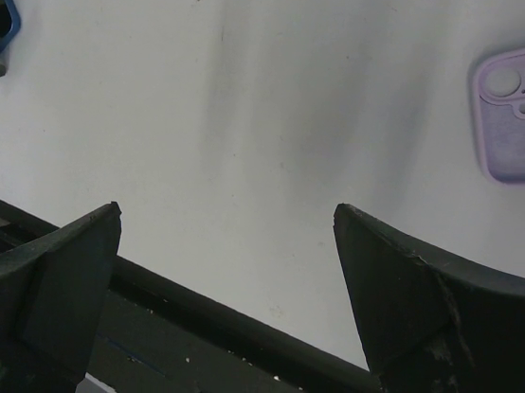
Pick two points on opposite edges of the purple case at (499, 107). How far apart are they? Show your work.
Physical size ≈ 7.2 cm
Edge pixels: (499, 54), (499, 181)
Apparent size = 181 − 54 = 127 px
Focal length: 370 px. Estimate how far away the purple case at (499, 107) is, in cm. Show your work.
Depth = focal length × physical size ÷ apparent size = 370 × 7.2 ÷ 127 = 21.0 cm
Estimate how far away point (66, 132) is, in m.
0.379
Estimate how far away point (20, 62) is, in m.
0.396
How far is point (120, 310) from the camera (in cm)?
38.1
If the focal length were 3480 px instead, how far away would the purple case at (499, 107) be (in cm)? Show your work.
Depth = focal length × physical size ÷ apparent size = 3480 × 7.2 ÷ 127 = 197.3 cm
